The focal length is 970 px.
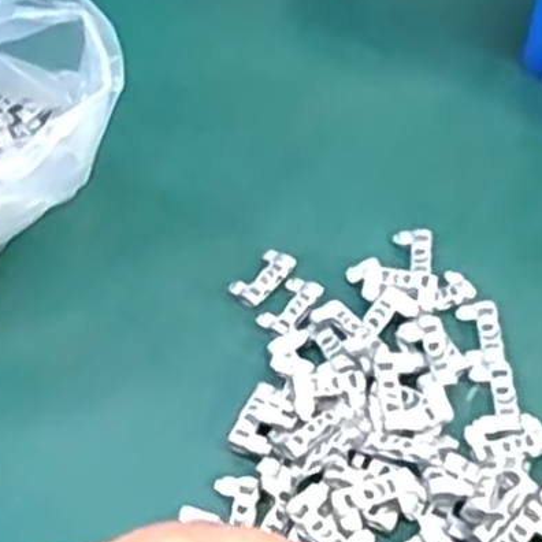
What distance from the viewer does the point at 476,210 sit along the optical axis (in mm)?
461

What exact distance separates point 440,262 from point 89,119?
0.168 meters

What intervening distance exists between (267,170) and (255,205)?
0.89 inches

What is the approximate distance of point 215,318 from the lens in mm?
420

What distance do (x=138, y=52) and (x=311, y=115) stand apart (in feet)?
0.329

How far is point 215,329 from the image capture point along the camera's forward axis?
1.368 ft

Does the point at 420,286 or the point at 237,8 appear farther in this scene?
the point at 237,8

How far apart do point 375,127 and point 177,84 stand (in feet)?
0.344

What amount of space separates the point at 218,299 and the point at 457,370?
0.336 feet

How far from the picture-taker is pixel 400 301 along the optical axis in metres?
0.417

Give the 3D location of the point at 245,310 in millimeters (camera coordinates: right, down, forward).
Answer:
(-11, 16, 422)

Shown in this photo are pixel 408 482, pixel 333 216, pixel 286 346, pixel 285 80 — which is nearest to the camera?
pixel 408 482

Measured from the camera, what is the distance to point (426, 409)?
0.386 meters

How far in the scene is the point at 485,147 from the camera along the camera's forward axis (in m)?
0.487

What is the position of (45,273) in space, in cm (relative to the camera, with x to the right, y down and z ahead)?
(-10.0, 0.1, 42.8)

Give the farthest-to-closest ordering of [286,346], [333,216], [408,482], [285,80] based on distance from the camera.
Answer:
[285,80]
[333,216]
[286,346]
[408,482]

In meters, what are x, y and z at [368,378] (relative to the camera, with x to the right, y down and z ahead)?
(0.037, 0.041, 0.390)

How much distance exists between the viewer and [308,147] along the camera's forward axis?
48.1 centimetres

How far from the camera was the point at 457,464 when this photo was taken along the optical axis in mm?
378

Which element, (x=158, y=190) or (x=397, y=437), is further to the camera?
(x=158, y=190)

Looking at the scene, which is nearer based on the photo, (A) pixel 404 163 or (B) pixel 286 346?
(B) pixel 286 346

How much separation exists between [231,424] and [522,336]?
0.127 m

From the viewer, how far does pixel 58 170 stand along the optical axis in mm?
375
